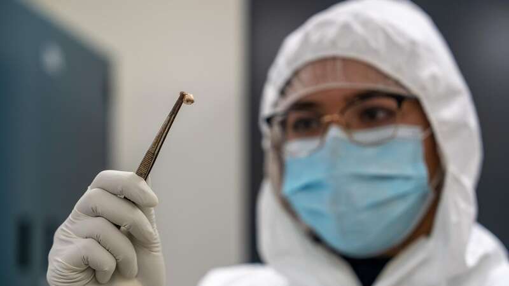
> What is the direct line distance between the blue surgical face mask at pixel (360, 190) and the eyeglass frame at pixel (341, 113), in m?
Around 0.075 meters.
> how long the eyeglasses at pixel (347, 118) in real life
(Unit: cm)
Around 13.7 centimeters.
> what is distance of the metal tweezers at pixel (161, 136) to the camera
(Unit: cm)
Around 53.3 centimeters.
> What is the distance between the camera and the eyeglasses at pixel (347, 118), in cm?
Around 78.7 centimeters.
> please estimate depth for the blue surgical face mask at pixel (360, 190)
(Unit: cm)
Around 78.0 centimeters.
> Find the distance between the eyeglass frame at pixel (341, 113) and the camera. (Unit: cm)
Around 78.5 centimeters.
